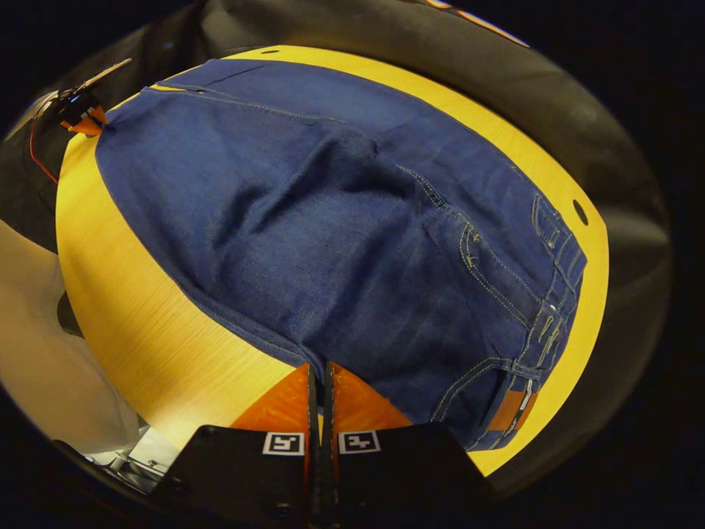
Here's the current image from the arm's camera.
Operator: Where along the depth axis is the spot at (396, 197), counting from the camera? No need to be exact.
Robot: approximately 18 centimeters
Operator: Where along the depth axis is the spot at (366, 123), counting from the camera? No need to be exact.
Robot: approximately 21 centimeters
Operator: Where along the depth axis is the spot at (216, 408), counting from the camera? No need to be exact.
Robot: approximately 13 centimeters
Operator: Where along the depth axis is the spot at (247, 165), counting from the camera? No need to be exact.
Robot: approximately 17 centimeters
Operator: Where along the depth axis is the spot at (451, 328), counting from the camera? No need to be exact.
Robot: approximately 16 centimeters
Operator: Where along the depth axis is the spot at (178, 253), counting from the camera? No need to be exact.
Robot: approximately 15 centimeters
